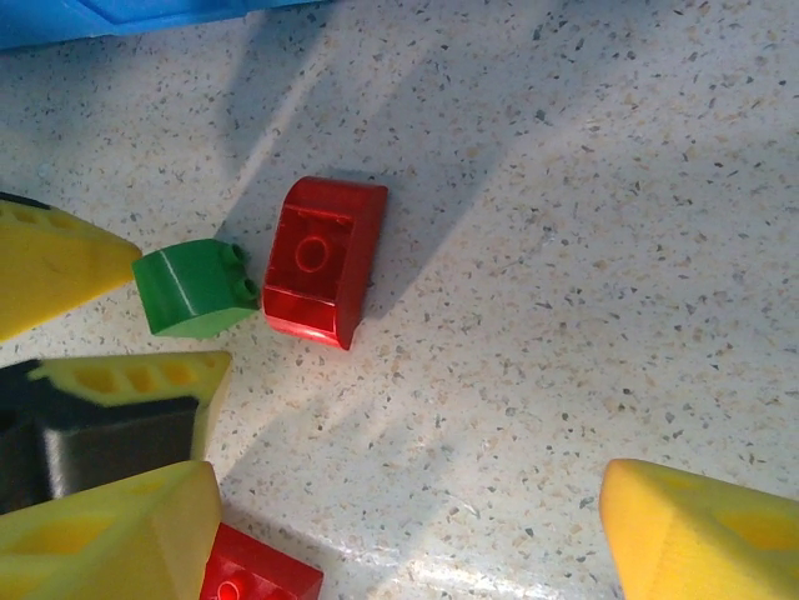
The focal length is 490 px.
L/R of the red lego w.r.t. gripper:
left
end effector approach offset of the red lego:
0.095 metres
